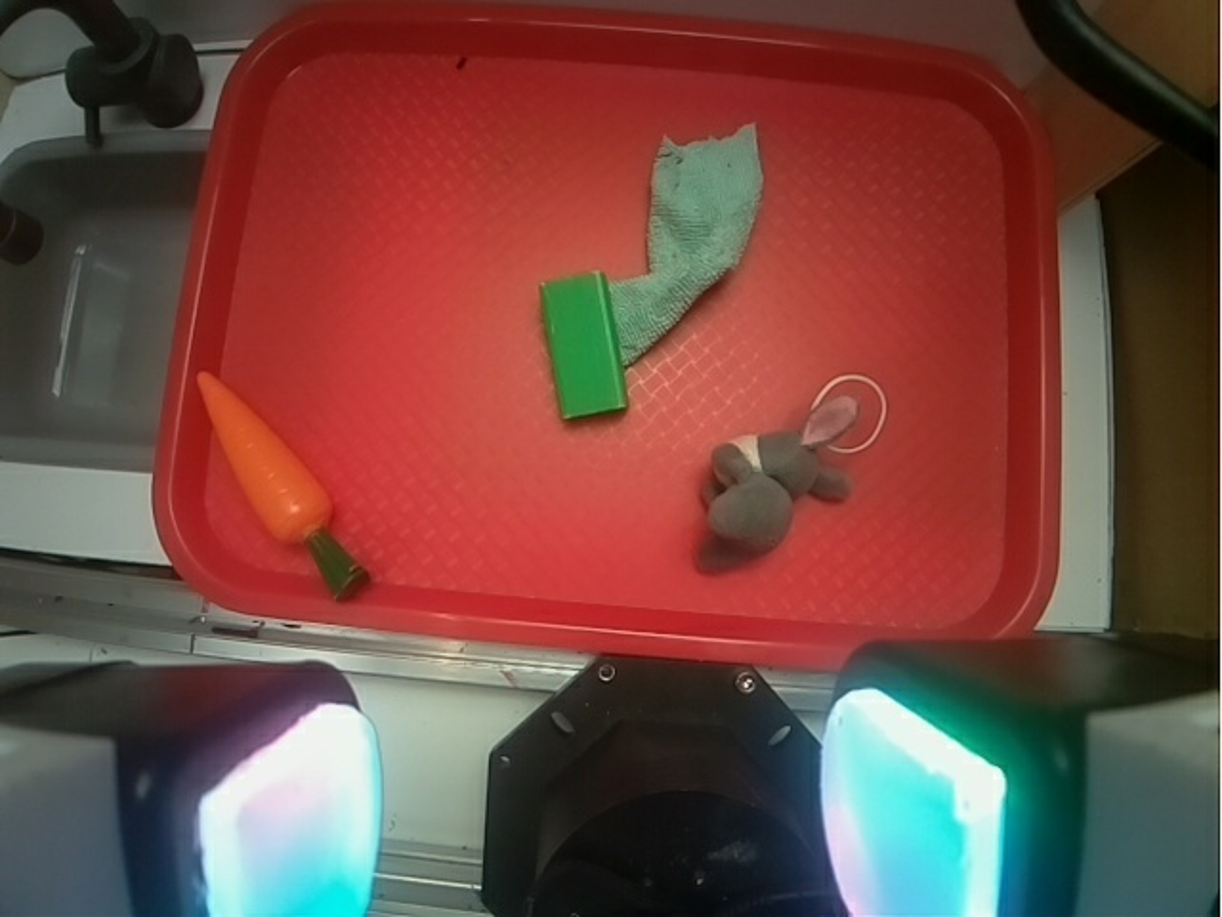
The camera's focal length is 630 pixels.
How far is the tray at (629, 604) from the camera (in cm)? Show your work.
Actual span ≈ 41.6 cm
Edge pixels: (183, 297), (1058, 369)
Span in the image = sqrt((1058 - 183)^2 + (369 - 297)^2) = 878 px
Depth = focal length * actual span / span in the image = 630 * 41.6 / 878 = 29.8 cm
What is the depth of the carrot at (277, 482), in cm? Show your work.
Actual span ≈ 3.0 cm
Edge pixels: (249, 504), (303, 464)
Span in the image = sqrt((303 - 249)^2 + (504 - 464)^2) = 67 px
Depth = focal length * actual span / span in the image = 630 * 3.0 / 67 = 28.2 cm
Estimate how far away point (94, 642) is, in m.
0.290
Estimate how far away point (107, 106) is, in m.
0.320
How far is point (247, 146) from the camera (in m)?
0.306
